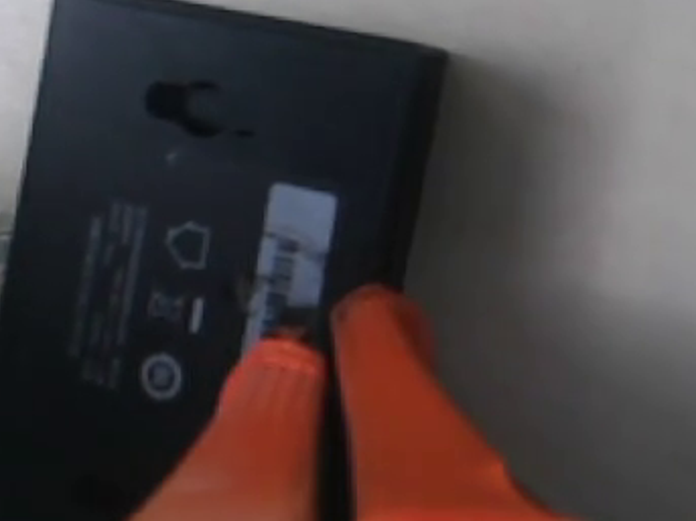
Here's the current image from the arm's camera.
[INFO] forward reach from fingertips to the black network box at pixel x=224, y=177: 14 mm
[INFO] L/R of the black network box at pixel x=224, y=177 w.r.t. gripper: Left
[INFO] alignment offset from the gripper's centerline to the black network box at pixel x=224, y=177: Left 14 mm; up 23 mm
